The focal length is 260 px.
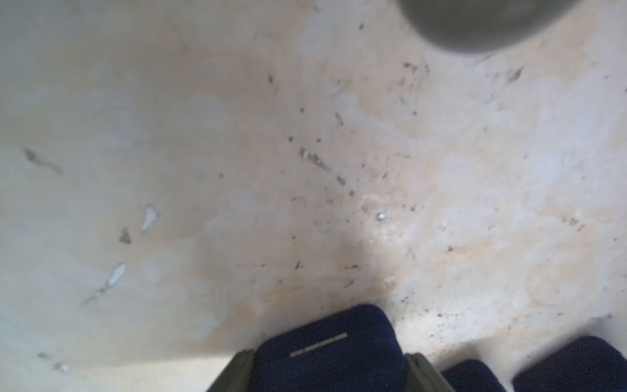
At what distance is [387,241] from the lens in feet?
0.28

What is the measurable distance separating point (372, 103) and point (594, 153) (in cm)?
8.2

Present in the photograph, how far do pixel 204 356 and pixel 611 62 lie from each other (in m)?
0.16

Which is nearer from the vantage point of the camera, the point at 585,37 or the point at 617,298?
the point at 585,37

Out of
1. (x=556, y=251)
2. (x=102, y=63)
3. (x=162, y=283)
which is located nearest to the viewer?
(x=102, y=63)

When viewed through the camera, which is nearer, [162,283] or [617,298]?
[162,283]

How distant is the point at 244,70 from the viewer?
63 mm

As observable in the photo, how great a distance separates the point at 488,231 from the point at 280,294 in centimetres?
7.8

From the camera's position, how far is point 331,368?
0.255 ft

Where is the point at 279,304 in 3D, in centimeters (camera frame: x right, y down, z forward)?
(-1.2, 3.6, 8.9)

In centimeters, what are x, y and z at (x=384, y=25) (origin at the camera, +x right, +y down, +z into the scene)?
(1.7, -3.8, 6.4)

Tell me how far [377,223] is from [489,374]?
0.10 m

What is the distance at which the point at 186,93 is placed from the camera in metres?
0.06

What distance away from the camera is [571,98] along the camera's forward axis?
77 millimetres

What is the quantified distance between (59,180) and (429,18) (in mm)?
98

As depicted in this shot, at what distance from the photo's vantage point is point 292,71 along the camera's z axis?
0.211 ft

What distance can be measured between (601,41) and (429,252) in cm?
7.3

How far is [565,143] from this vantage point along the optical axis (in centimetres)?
8.3

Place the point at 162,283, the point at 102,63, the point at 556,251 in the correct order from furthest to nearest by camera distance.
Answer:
the point at 556,251 > the point at 162,283 > the point at 102,63

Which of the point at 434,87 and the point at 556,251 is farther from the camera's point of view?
the point at 556,251

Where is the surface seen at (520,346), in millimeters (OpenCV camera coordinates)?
(105, 71, 121)

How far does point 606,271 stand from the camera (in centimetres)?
10.9

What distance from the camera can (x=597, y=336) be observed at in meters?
0.13
